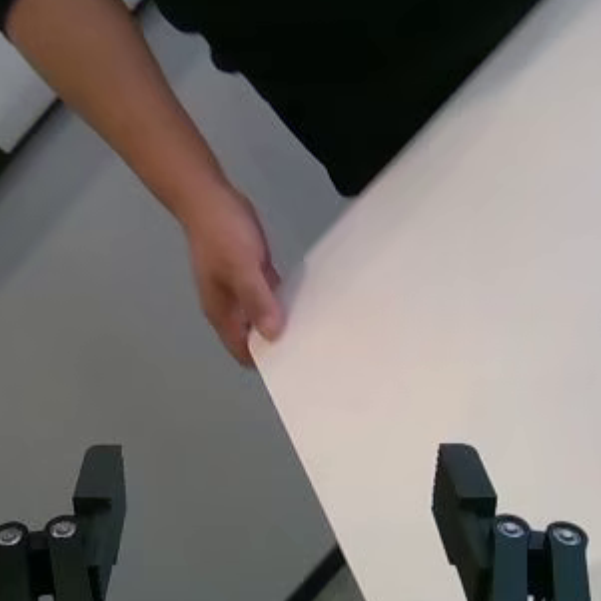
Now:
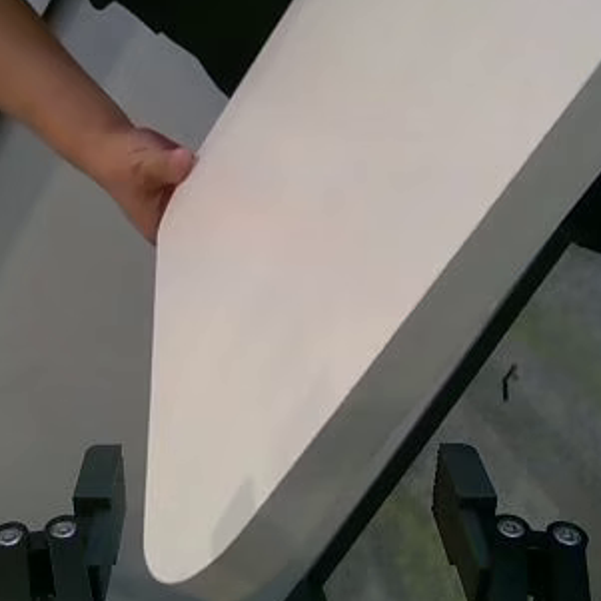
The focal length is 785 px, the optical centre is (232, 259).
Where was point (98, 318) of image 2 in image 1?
[55, 396]
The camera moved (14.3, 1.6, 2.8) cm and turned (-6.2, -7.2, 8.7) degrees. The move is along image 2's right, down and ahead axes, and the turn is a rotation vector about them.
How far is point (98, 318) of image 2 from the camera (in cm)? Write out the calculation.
Match in image 1: (55, 396)
Lens distortion: small
With the camera's turn undone = (55, 396) rotated by (6.2, 7.2, -8.7) degrees = (173, 325)
Shift in x = 173 − 98 = 75 px
Pixels from centre = 173 − 232 = -59 px
Depth = (focal length × move right − pixels from centre × move ahead) / shift = (785 × 14.3 − (-59) × 2.8) / 75 = (11225.5 − (-165.2)) / 75 = 11390.7 / 75 = 151.9 cm
